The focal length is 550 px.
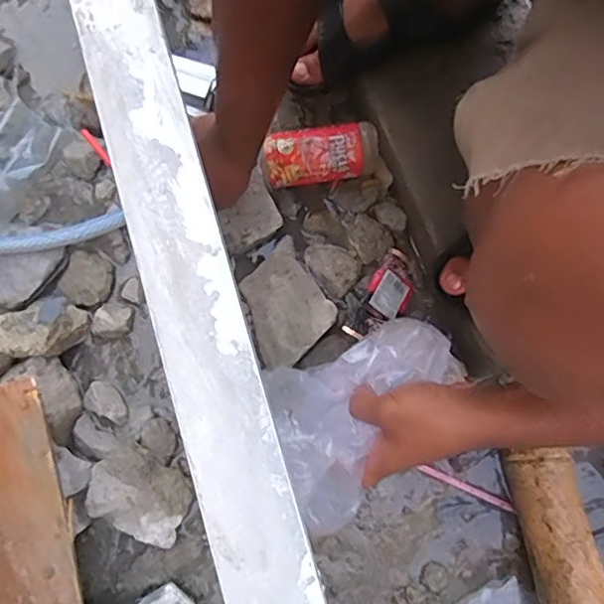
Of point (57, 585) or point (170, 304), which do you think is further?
point (57, 585)

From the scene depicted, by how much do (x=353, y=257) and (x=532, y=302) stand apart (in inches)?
16.45

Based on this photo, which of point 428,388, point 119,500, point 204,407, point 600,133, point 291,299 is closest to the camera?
point 600,133

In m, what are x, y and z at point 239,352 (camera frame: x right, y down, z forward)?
(-0.035, 0.028, 0.307)

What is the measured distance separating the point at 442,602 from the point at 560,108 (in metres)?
0.529

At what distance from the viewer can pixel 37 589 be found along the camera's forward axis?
447 millimetres

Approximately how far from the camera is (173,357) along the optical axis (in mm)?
306

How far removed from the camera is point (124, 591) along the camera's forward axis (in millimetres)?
538

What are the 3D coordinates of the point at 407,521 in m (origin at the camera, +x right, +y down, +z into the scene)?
(0.109, 0.227, 0.572)

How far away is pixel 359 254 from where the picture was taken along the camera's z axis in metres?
0.604

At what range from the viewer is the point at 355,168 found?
57.6 centimetres

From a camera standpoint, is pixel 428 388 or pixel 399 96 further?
pixel 399 96

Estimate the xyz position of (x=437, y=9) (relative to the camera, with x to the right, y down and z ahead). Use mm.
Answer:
(132, -285, 539)

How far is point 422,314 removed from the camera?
1.977ft

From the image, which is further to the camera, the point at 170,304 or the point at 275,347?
the point at 275,347

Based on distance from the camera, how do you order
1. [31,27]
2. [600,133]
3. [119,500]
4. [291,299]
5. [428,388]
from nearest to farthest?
[600,133] → [428,388] → [119,500] → [291,299] → [31,27]

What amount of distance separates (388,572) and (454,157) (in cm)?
43.1

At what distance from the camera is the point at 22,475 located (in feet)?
1.501

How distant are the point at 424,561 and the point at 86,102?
0.608 meters

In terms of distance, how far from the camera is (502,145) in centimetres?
21.6

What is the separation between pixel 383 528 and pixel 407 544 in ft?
0.102

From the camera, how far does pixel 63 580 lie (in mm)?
447

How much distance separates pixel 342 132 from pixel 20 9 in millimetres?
409
